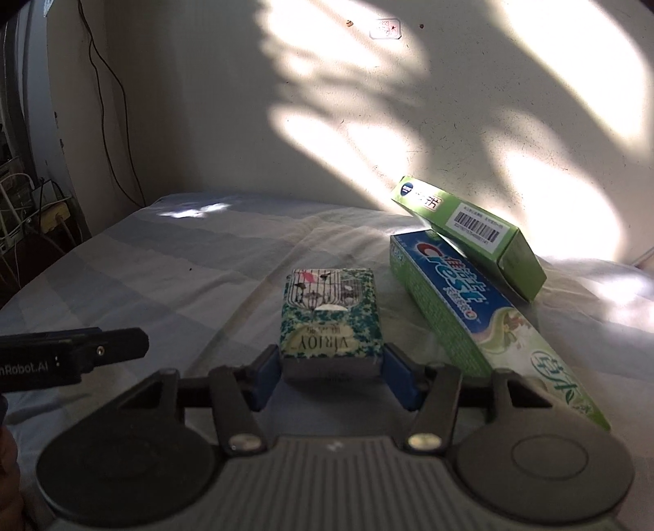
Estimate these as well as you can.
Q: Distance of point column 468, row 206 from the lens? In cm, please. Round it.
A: 18
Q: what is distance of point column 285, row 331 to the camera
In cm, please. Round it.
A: 14
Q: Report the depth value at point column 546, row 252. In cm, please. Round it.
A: 26
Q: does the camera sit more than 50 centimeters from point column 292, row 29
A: no
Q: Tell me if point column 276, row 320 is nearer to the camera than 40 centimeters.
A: yes
